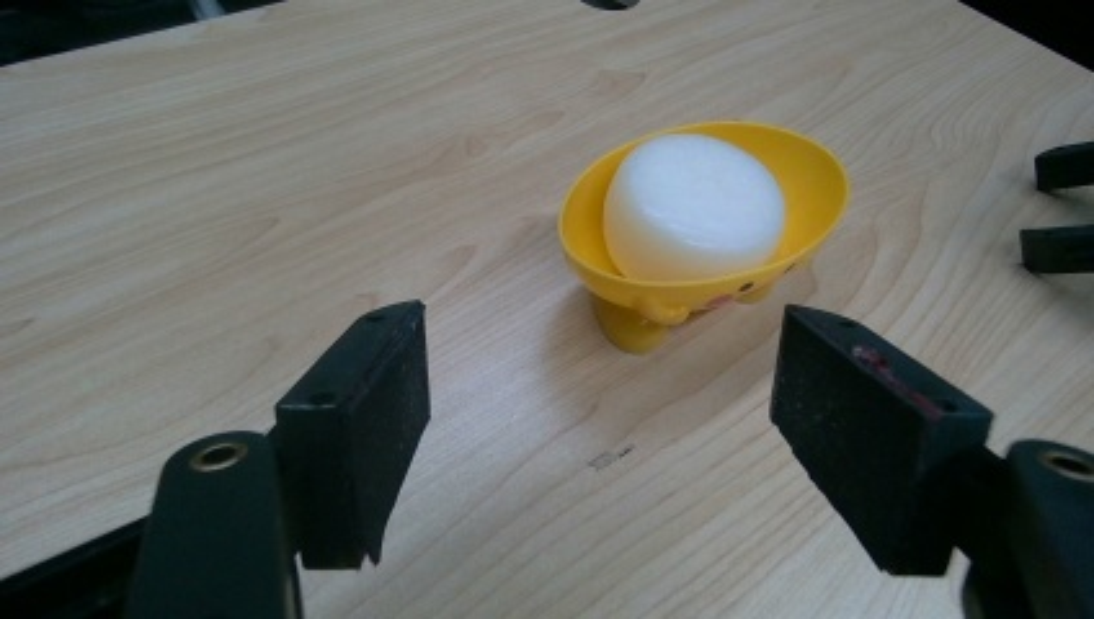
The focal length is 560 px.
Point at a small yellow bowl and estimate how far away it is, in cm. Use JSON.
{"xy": [641, 305], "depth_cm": 19.9}
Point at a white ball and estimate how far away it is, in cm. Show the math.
Position in the image: (692, 205)
Edges: (605, 207), (783, 207)
Size in the image = 783 - 605 = 178 px
True size ≈ 6.4 cm
Distance = focal length · true size / size in the image = 560 · 6.4 / 178 = 20.1 cm
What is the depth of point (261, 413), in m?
0.207
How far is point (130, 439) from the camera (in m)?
0.198
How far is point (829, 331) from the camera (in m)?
0.088
